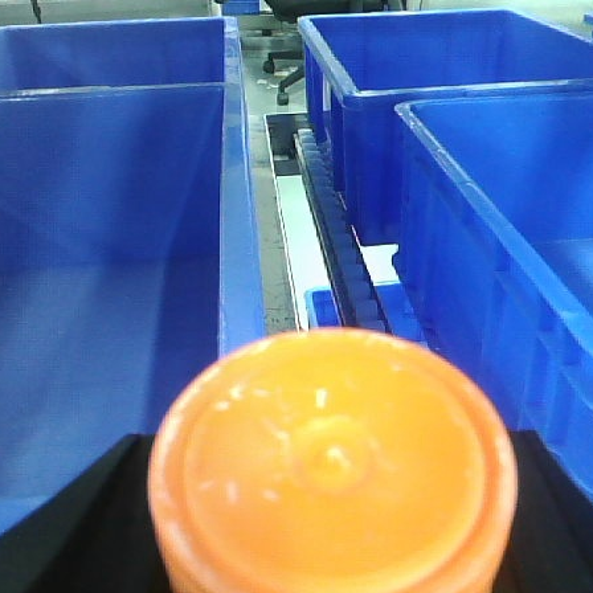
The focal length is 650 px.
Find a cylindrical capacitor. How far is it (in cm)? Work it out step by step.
Position in the image: (331, 465)
Endpoints: (148, 481), (516, 481)
Size in the image = 516 - 148 = 368 px
Physical size ≈ 4.8 cm
Depth = focal length · physical size / size in the image = 650 · 4.8 / 368 = 8.5 cm
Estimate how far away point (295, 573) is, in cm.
7.5
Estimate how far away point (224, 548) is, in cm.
7.8
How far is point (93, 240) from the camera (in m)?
0.62
